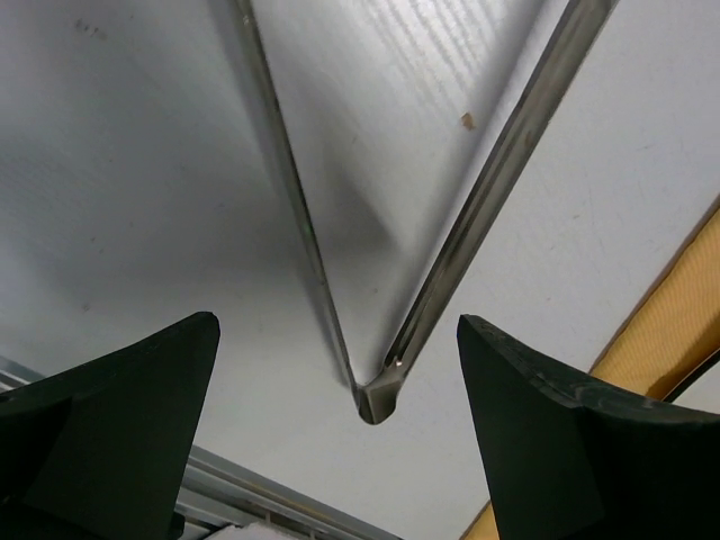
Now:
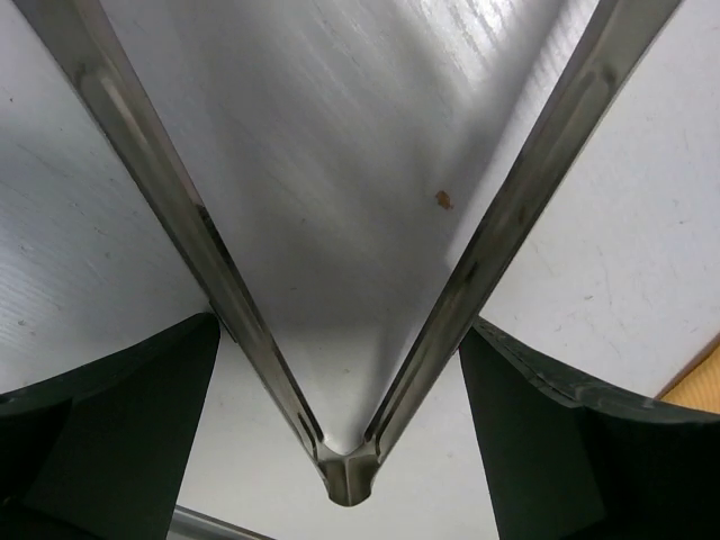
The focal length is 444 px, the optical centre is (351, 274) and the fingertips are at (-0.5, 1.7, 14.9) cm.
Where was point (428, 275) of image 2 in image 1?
[451, 193]
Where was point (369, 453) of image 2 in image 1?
[390, 382]
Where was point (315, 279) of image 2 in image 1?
[360, 198]
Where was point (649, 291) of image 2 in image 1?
[623, 211]
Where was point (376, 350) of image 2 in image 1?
[403, 268]
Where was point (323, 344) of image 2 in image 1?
[359, 263]
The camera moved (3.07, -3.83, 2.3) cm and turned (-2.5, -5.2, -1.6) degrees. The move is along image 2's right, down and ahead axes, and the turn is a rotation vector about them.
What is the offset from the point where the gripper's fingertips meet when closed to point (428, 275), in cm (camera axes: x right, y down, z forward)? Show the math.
Same point in image 1: (451, 193)
Lens distortion: small
Corrected for the turn = (451, 193) rotated by (2.5, 5.2, 1.6) degrees = (498, 174)
Shift in y = 174 - 275 = -101 px
Pixels from centre = 174 - 274 = -100 px
Depth = (focal length * move down - pixels from centre * move ahead) / shift = (444 * (-3.83) - (-100) * 2.3) / (-101) = (-1700.52 - (-230)) / (-101) = -1470.52 / (-101) = 14.6 cm
Right of the camera = (x - centre x) * depth / focal length = (428 - 351) * 14.6 / 444 = 2.5 cm
Down from the camera = (y - centre y) * depth / focal length = (275 - 274) * 14.6 / 444 = 0.0 cm
From the fingertips = (right, down, depth) - fingertips = (2.5, 0.0, 14.6) - (-0.5, 1.7, 14.9) = (3.0, -1.7, -0.3) cm
If I closed now, would that point be between the fingertips? maybe
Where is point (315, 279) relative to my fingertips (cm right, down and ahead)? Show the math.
Same point in image 1: (360, 198)
Lens distortion: small
Corrected for the turn = (360, 198) rotated by (2.5, 5.2, 1.6) degrees = (403, 178)
Shift in y = 178 - 279 = -101 px
Pixels from centre = 178 - 274 = -96 px
Depth = (focal length * move down - pixels from centre * move ahead) / shift = (444 * (-3.83) - (-96) * 2.3) / (-101) = (-1700.52 - (-220.8)) / (-101) = -1479.72 / (-101) = 14.7 cm
Right of the camera = (x - centre x) * depth / focal length = (315 - 351) * 14.7 / 444 = -1.2 cm
Down from the camera = (y - centre y) * depth / focal length = (279 - 274) * 14.7 / 444 = 0.2 cm
From the fingertips = (right, down, depth) - fingertips = (-1.2, 0.2, 14.7) - (-0.5, 1.7, 14.9) = (-0.7, -1.5, -0.2) cm
If I closed now, would that point be between the fingertips? maybe
